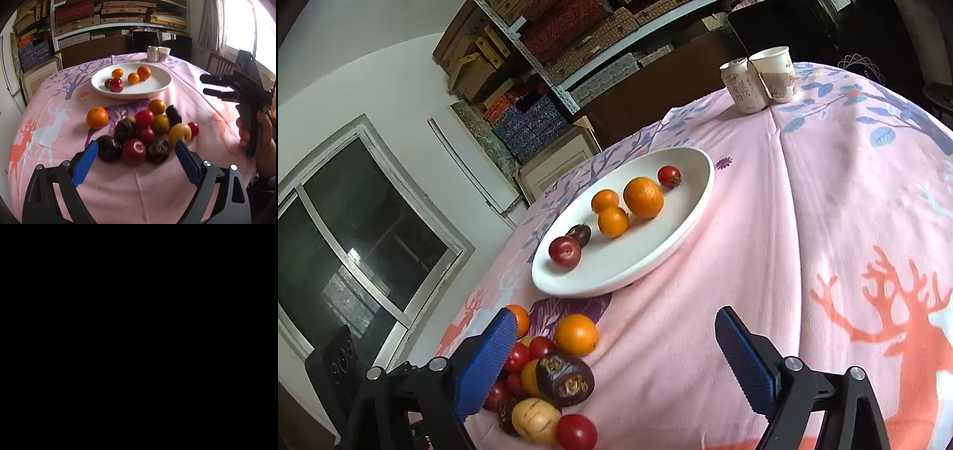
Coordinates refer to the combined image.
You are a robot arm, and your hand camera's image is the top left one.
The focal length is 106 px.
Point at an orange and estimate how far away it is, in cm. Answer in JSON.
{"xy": [97, 117], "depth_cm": 19.1}
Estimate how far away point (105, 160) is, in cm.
15.0
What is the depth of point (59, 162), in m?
0.144
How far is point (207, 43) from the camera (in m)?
1.004
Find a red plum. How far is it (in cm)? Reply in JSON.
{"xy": [116, 85], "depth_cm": 26.5}
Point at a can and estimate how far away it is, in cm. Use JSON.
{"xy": [152, 54], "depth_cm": 51.0}
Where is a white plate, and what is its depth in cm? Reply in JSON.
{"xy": [162, 83], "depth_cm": 32.9}
